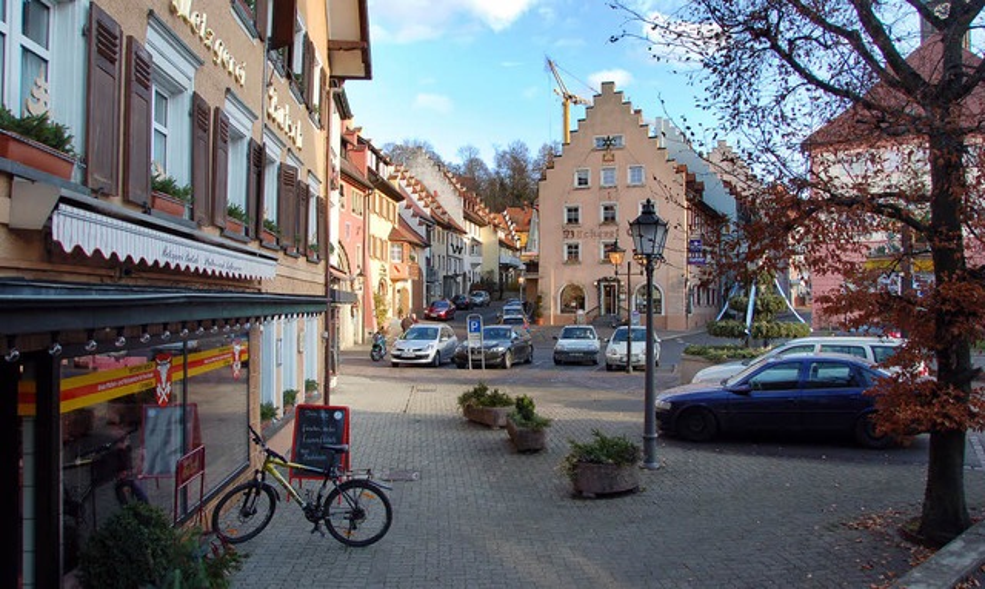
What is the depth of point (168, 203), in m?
7.301
